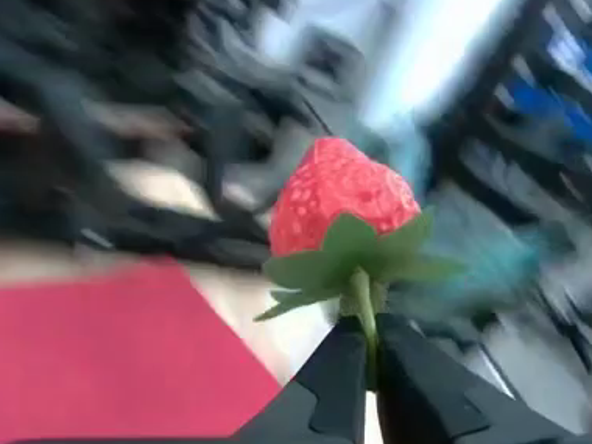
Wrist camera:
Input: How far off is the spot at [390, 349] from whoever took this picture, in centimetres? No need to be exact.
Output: That's 9 cm.
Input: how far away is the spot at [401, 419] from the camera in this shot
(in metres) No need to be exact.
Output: About 0.08 m from the camera.
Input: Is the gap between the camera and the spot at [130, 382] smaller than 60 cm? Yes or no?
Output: Yes.
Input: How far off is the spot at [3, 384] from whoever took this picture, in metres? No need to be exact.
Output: I'd say 0.30 m.
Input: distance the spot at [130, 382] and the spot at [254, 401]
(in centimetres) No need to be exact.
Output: Somewhere around 9 cm.
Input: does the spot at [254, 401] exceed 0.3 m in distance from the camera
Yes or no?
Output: Yes.
